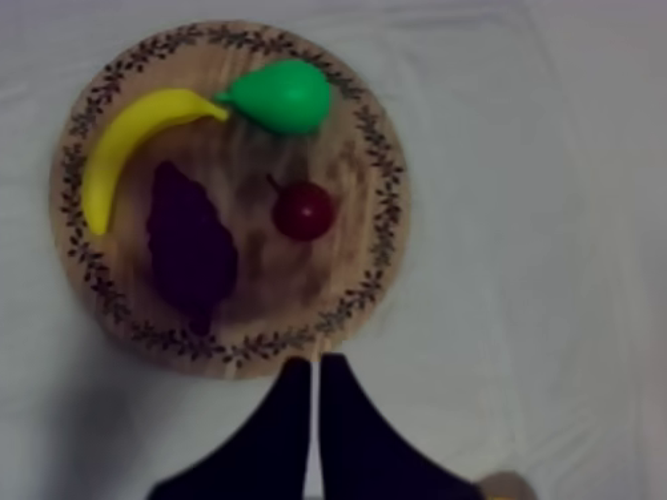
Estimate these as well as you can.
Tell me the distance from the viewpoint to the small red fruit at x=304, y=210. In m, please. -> 0.394 metres.
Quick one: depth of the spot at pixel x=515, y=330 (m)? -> 0.477 metres.
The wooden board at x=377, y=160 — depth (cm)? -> 45.0 centimetres.
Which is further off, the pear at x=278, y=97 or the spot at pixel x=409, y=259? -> The spot at pixel x=409, y=259.
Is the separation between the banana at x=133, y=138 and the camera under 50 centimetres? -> Yes.
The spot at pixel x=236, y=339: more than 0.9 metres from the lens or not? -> No.
